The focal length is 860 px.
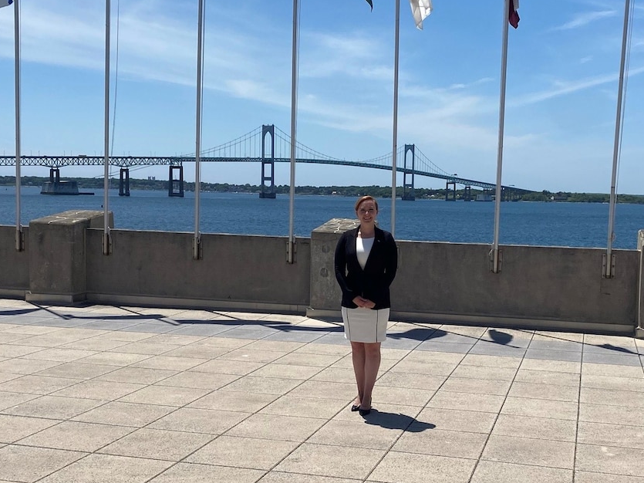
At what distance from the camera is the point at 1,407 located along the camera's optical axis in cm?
710

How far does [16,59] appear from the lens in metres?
14.7

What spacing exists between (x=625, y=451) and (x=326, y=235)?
6751 millimetres

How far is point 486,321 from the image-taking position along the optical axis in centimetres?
1176

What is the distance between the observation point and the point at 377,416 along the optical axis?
22.7 feet

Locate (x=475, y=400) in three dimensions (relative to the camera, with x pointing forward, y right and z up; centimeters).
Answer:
(751, 137, -141)

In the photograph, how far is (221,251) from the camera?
13.1 metres

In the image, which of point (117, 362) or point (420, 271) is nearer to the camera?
point (117, 362)

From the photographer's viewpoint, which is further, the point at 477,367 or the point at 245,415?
the point at 477,367

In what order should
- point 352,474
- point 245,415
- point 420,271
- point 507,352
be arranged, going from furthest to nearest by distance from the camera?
point 420,271 → point 507,352 → point 245,415 → point 352,474

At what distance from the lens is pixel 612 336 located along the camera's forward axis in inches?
436

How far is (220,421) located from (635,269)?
680 cm

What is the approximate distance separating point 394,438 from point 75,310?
775 centimetres

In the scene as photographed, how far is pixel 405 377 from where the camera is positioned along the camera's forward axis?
846 cm

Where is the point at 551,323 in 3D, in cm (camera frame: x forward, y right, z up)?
(1151, 314, -113)

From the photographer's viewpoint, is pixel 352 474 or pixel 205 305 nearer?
pixel 352 474

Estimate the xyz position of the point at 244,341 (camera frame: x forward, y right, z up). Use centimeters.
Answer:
(1043, -93, -121)

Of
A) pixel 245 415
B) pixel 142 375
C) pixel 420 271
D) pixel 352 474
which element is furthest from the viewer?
pixel 420 271

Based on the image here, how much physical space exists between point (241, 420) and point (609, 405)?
3209 mm

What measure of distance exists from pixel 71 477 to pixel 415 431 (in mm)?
2489

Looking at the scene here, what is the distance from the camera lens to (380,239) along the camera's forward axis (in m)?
7.01

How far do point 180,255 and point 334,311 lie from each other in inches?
107

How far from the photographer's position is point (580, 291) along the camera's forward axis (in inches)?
450
